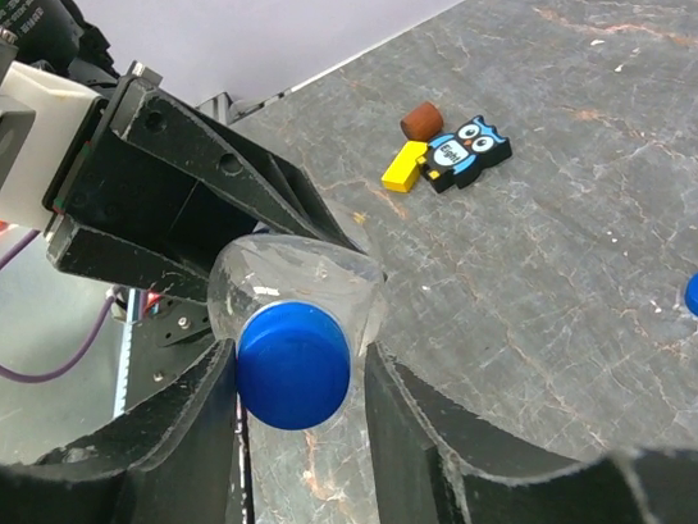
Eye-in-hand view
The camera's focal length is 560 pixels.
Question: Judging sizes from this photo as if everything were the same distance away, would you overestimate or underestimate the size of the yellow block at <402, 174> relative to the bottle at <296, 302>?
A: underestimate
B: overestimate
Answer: A

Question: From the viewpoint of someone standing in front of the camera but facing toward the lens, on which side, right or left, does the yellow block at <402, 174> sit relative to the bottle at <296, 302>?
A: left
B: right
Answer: A

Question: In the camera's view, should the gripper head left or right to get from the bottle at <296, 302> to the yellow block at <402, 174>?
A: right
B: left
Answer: A

